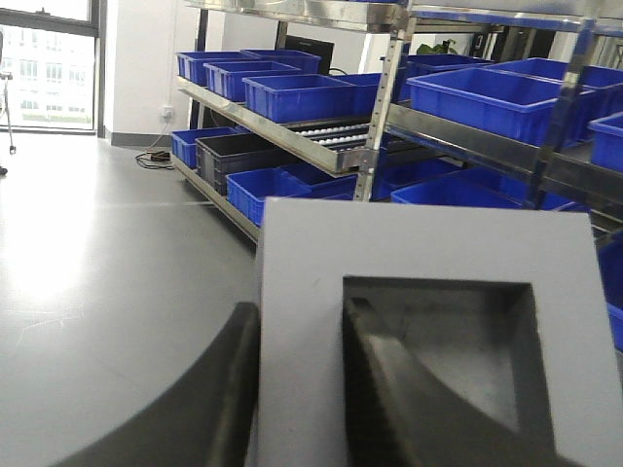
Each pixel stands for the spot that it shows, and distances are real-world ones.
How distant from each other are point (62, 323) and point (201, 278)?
0.622 meters

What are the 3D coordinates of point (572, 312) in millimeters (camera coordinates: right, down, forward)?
(68, 25, 122)

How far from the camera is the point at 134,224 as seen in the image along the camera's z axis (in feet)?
8.778

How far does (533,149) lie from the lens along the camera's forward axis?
1.289m

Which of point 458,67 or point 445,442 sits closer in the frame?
point 445,442

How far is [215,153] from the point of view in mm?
2662

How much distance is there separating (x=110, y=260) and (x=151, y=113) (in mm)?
2077

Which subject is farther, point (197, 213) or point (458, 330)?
point (197, 213)

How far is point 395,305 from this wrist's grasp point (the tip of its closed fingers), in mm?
27

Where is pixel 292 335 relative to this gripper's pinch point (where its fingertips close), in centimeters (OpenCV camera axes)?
(-0.2, -0.2, -1.1)

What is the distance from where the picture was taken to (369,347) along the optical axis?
3.63 inches

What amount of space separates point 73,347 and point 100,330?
0.124 meters

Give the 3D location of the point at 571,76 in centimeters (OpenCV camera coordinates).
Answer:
(66.6, -33.6, 119.6)

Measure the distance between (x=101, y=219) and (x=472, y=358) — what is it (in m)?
2.780

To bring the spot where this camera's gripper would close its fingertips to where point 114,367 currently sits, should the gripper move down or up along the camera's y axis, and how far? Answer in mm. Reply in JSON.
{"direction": "down", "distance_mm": 492}

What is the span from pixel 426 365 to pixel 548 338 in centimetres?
3.1

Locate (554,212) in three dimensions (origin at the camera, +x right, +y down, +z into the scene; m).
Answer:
(0.068, 0.000, 0.130)

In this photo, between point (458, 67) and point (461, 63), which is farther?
point (461, 63)

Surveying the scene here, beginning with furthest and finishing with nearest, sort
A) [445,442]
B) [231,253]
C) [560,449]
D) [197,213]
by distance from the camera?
[197,213] > [231,253] > [560,449] > [445,442]

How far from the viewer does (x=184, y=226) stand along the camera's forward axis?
274.7cm

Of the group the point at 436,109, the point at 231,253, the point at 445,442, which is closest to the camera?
the point at 445,442

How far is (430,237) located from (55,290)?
216.0 cm

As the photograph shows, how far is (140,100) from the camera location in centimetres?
395.5

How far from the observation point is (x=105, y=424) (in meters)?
1.411

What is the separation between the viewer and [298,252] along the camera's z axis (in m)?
0.115

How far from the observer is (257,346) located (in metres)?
0.107

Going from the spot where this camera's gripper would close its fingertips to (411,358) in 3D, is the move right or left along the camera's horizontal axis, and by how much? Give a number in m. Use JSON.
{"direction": "right", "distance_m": 0.020}
